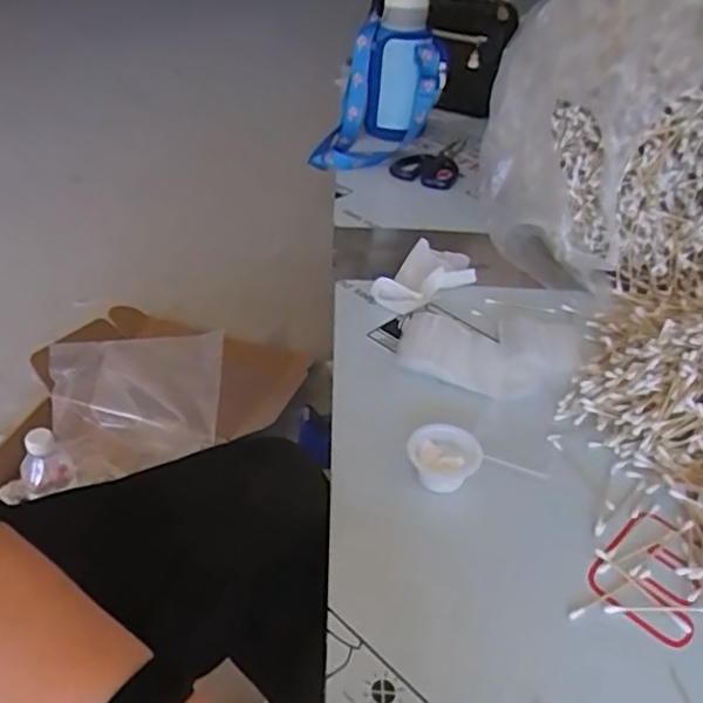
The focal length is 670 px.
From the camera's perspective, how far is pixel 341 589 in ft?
1.45

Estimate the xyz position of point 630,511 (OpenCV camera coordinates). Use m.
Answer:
(0.206, 0.118, 0.496)

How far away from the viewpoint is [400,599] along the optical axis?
44.0 cm

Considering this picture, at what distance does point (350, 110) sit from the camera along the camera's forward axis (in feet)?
3.35

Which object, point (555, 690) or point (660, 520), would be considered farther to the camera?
point (660, 520)

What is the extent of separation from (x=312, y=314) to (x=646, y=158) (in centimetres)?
73.9

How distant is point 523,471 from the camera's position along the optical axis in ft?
1.73

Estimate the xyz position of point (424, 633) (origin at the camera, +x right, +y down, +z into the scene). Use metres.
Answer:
(0.046, 0.176, 0.421)

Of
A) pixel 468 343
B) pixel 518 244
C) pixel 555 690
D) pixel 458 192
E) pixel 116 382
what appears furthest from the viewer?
pixel 116 382

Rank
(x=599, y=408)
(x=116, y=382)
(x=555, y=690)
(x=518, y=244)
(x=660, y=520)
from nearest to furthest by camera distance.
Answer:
(x=555, y=690) → (x=660, y=520) → (x=599, y=408) → (x=518, y=244) → (x=116, y=382)

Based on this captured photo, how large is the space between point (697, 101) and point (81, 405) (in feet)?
3.07

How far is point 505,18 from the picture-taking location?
3.435 feet

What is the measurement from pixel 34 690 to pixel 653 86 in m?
0.68

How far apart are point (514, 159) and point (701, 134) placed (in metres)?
0.19

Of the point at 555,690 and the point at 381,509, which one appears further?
the point at 381,509

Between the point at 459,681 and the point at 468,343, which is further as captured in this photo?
the point at 468,343

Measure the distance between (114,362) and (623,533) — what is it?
825 mm

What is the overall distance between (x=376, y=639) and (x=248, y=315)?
40.02 inches

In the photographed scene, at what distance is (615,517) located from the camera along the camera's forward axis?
491mm

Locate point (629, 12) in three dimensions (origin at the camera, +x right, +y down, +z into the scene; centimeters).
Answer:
(28.1, -34.2, 67.9)

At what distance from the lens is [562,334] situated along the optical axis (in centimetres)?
64.3

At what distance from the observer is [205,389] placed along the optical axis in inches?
42.12

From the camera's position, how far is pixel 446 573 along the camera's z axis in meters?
0.45
